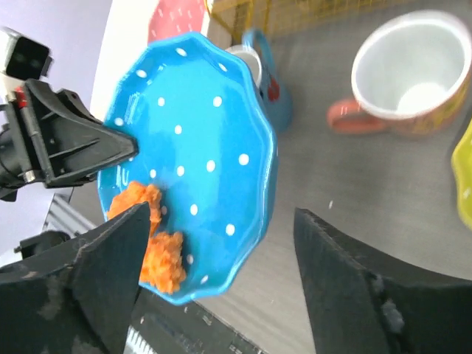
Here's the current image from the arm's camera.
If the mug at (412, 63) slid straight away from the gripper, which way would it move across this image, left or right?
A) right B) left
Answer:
A)
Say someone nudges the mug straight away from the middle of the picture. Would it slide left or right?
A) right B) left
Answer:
A)
